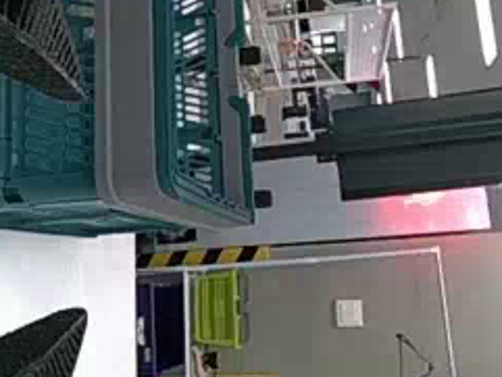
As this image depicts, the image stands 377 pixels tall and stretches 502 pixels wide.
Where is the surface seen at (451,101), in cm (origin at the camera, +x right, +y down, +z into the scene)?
(71.7, -31.3, 161.3)

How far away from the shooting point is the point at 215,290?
2.014 metres

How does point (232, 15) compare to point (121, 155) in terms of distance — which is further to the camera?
point (232, 15)

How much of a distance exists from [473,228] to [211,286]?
131.8 centimetres

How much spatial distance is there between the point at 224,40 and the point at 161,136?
39.3cm

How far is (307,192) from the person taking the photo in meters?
2.403

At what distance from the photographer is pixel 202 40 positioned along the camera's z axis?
0.663 metres

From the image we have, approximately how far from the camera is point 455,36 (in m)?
4.617

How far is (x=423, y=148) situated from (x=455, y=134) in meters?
0.110

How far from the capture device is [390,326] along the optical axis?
7.043 feet

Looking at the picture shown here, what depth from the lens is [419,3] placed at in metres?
5.123

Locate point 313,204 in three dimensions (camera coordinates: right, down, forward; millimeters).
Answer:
(329, 90, 2382)

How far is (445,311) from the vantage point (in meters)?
1.960

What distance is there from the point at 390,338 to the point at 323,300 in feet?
1.183

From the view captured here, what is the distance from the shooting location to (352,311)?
2.194 meters

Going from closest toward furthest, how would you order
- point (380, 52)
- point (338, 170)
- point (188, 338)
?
point (338, 170)
point (188, 338)
point (380, 52)

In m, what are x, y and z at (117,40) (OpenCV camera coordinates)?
(-0.094, -0.104, 0.322)

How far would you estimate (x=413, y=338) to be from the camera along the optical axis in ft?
6.930

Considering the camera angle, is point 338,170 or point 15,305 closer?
point 15,305

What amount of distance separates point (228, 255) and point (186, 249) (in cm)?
24.4

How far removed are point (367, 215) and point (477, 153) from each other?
843mm

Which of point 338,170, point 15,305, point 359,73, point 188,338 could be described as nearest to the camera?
point 15,305

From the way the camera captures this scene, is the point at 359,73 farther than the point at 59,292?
Yes
